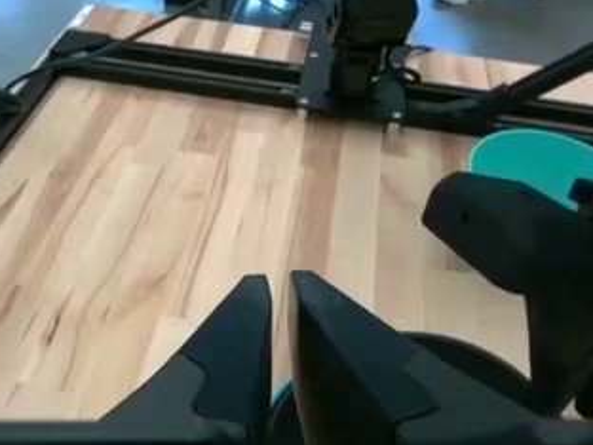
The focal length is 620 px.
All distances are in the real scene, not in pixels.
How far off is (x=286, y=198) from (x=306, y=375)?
0.538 metres

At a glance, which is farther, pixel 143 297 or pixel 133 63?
pixel 133 63

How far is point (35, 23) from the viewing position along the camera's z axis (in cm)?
247.5

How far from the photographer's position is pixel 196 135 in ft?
2.245

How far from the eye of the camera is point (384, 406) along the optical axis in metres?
0.064

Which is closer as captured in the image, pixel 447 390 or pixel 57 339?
pixel 447 390

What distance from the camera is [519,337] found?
54.1cm

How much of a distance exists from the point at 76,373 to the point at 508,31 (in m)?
2.844

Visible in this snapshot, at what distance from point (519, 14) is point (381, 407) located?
3.274 m

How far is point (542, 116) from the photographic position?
2.514ft

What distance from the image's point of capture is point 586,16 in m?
3.063

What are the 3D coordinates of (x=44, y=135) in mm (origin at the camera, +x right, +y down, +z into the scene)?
(-280, -96, 653)

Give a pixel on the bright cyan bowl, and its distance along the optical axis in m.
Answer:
[531, 158], 0.629 m

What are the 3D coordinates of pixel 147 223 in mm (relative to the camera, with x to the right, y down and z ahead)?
(-144, 1, 580)

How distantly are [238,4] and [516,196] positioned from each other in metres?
2.356

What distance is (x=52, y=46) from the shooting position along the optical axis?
29.48 inches

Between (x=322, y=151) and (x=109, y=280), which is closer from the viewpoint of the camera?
(x=109, y=280)

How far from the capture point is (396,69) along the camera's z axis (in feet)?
2.484
